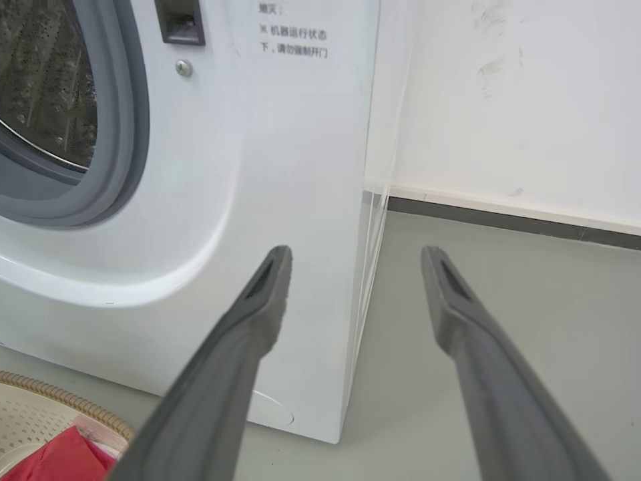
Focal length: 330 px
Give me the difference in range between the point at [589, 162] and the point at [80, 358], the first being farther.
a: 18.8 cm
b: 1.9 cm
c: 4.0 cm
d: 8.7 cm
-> a
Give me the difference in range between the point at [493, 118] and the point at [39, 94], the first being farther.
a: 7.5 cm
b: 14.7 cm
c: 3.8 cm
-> b
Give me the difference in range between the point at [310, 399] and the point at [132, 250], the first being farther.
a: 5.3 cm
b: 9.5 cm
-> a
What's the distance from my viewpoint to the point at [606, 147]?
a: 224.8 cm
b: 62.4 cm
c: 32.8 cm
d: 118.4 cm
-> b
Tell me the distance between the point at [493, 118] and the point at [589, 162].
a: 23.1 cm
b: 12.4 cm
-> a
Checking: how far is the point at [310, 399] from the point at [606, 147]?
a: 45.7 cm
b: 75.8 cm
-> b
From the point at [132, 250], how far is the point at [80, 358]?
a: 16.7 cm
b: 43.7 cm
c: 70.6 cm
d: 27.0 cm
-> d
